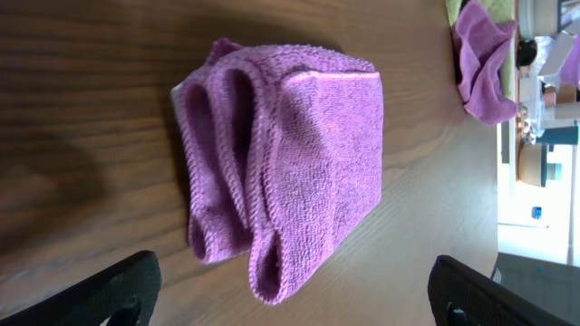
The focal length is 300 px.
Query: How far sideways must you move the gripper to be aligned with the fluffy purple terry cloth @ [278, 103], in millimetres? Use signs: + is right.
Result: -5
Query: Given the gripper's current pointing direction, how far ahead of the fingertips is the fluffy purple terry cloth @ [278, 103], in millimetres?
Result: 43
Query: Going by the picture from the wrist, should the gripper shift up or shift down to point at the fluffy purple terry cloth @ [278, 103]?
Result: up
